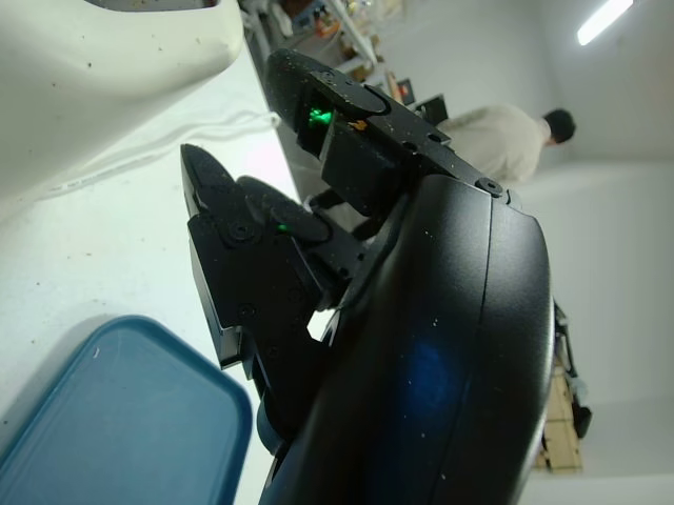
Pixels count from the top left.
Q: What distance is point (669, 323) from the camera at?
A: 3.04 metres
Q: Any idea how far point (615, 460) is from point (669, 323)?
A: 1.49 metres
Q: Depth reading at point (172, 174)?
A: 0.30 metres
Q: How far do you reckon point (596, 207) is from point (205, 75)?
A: 4.12 metres
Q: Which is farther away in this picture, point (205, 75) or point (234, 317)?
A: point (205, 75)
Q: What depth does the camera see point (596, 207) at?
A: 3.14 metres
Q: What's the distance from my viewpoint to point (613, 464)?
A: 3.06 metres
